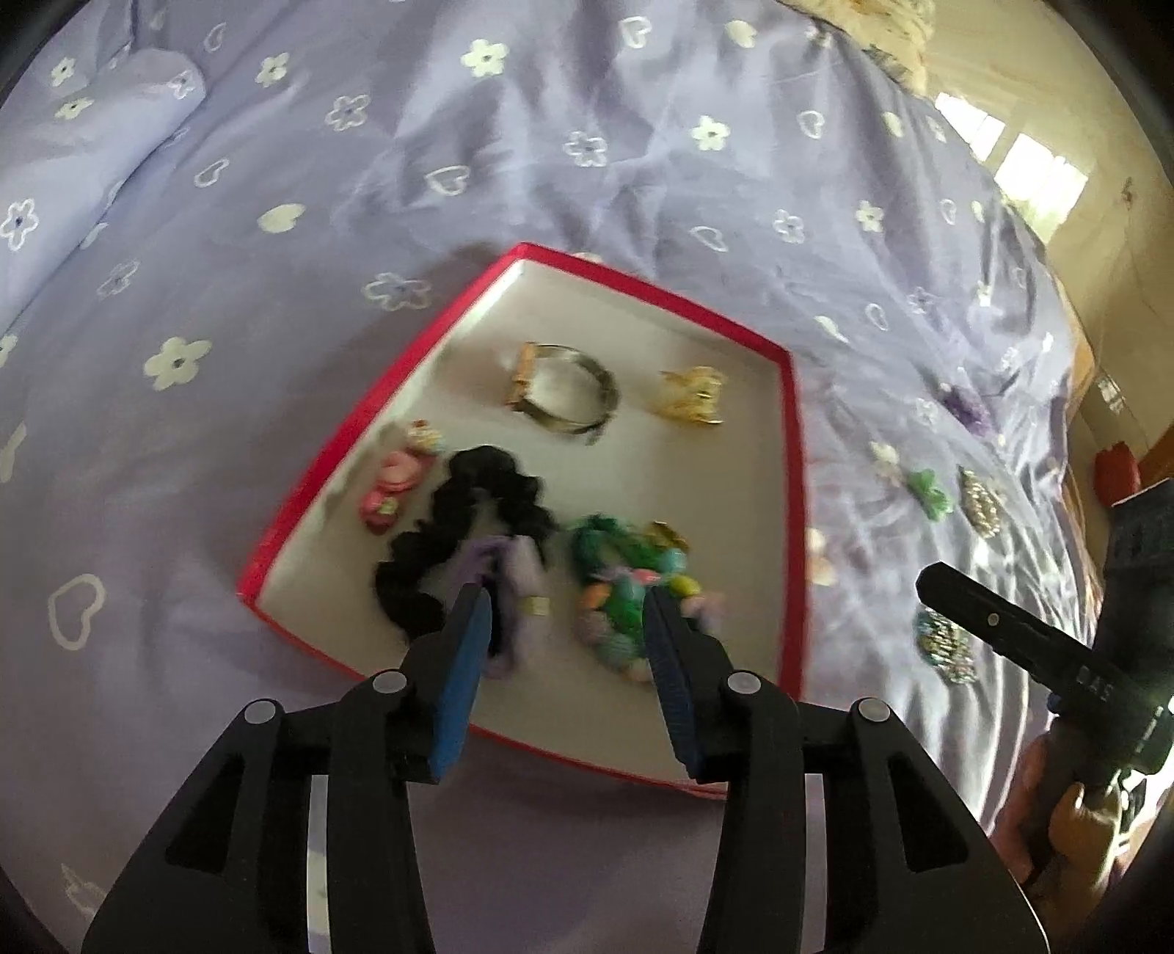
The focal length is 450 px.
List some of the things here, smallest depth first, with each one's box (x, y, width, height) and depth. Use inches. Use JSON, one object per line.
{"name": "purple hair clip", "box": [448, 536, 102, 142], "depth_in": 5.7}
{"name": "pink hair clip", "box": [360, 420, 84, 115], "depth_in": 7.2}
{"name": "black scrunchie", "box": [373, 445, 183, 197], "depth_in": 7.4}
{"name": "colorful beaded hair tie", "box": [570, 514, 154, 168], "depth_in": 7.6}
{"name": "red and white tray", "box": [239, 244, 567, 543], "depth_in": 9.4}
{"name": "gold hair claw clip", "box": [657, 366, 69, 59], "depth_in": 9.5}

